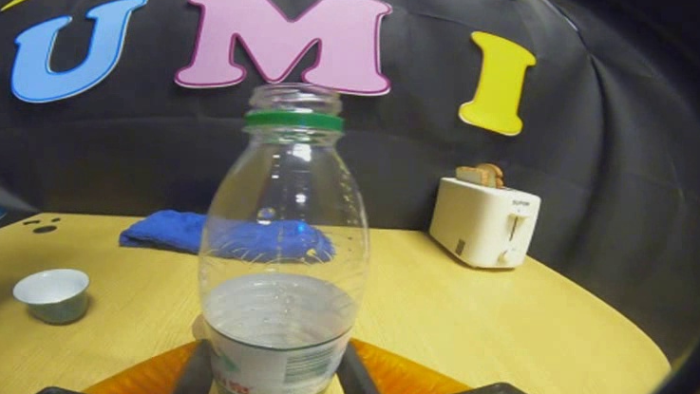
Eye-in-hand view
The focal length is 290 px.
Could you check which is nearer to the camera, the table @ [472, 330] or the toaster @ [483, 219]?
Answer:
The table is nearer the lens.
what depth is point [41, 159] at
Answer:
The depth is 0.33 m.
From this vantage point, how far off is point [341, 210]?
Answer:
The depth is 0.10 m.
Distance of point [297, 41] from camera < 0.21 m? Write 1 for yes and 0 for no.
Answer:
0
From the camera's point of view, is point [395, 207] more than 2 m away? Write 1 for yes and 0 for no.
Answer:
0
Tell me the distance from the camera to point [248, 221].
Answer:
The camera is 0.09 m from point [248, 221].
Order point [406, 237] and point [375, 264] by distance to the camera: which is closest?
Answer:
I'd say point [375, 264].
